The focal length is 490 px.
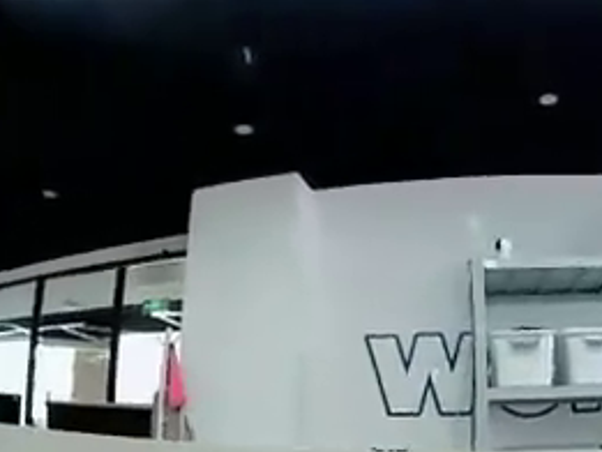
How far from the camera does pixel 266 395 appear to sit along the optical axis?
252.5 cm

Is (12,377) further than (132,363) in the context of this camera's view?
Yes

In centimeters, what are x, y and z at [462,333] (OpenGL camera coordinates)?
(87.5, -54.9, -249.0)

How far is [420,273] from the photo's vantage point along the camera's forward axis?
2.695 metres

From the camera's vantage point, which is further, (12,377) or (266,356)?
(12,377)

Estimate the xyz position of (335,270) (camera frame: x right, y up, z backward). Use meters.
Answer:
(0.203, -0.262, -2.854)

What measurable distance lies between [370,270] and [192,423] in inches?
53.03

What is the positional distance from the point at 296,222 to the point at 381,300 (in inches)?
26.94

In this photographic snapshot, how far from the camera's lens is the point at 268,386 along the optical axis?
8.333 ft

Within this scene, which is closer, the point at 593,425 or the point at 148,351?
the point at 593,425

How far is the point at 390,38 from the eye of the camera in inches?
86.85

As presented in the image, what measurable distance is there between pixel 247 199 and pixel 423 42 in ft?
4.742

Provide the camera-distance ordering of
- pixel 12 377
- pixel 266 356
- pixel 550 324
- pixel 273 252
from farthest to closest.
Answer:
pixel 12 377, pixel 273 252, pixel 266 356, pixel 550 324

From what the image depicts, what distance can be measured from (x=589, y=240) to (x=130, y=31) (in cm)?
265.9

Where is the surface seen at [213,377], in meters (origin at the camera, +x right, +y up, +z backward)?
(-0.500, -0.845, -2.640)

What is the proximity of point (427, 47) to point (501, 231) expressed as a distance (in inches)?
44.37

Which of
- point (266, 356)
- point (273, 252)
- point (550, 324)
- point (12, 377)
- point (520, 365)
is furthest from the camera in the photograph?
point (12, 377)

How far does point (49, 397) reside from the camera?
3653 millimetres

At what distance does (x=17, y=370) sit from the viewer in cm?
390.1

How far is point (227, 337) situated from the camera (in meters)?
2.718

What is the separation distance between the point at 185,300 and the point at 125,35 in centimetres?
159.4

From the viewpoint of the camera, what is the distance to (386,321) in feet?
8.651

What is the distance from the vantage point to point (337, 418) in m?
2.494
